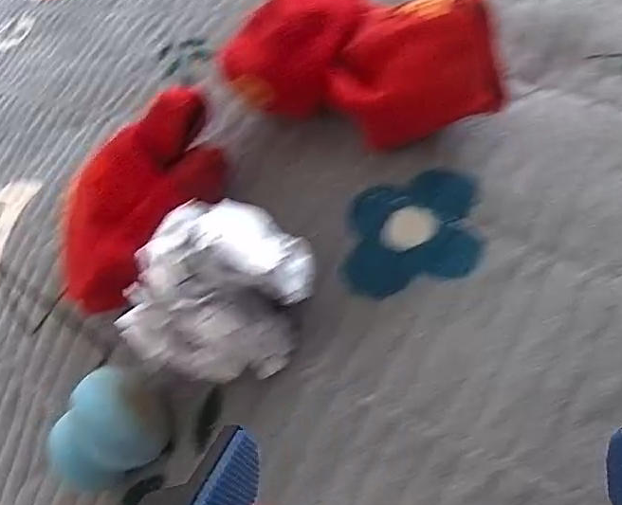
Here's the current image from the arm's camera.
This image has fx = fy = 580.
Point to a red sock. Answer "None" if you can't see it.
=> (132, 195)
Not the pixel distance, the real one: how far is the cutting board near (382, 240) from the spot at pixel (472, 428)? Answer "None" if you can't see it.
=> None
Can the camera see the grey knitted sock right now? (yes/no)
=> no
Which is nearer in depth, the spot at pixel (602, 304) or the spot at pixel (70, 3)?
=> the spot at pixel (602, 304)
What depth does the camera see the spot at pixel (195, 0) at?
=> 30.8 centimeters
